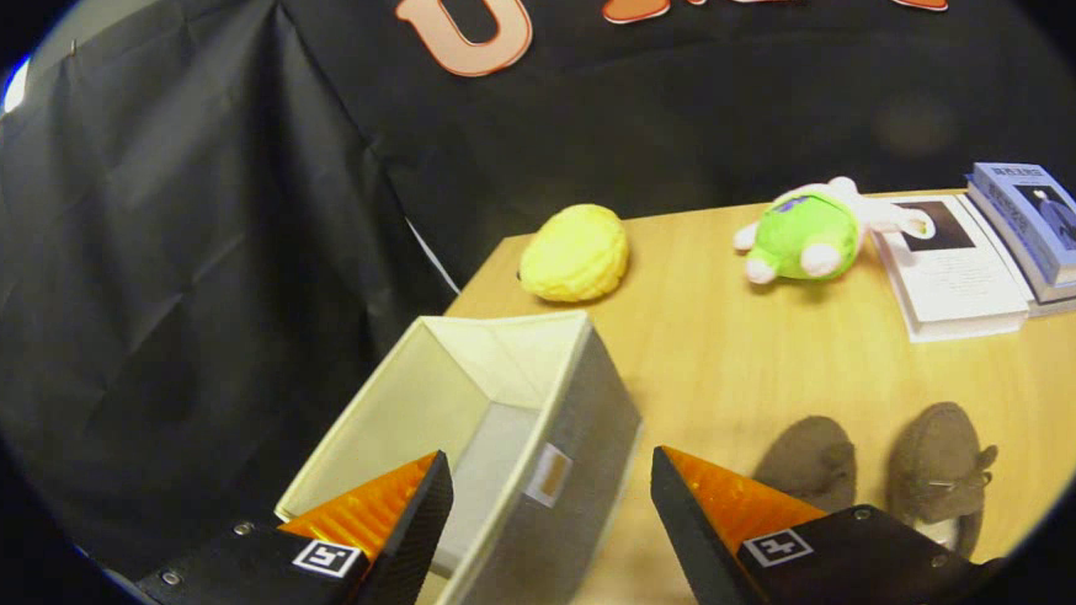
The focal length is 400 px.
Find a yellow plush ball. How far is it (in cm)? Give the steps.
Pixel: (576, 255)
Opposite edges: (520, 255), (629, 255)
Apparent size = 629 - 520 = 109 px
Physical size ≈ 15.2 cm
Depth = focal length × physical size / apparent size = 400 × 15.2 / 109 = 55.8 cm
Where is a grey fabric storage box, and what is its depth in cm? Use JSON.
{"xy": [559, 470], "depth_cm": 22.1}
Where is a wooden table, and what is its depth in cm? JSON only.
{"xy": [733, 348], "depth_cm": 39.7}
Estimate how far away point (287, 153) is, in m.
0.783
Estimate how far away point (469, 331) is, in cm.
34.5
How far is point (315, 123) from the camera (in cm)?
79.6
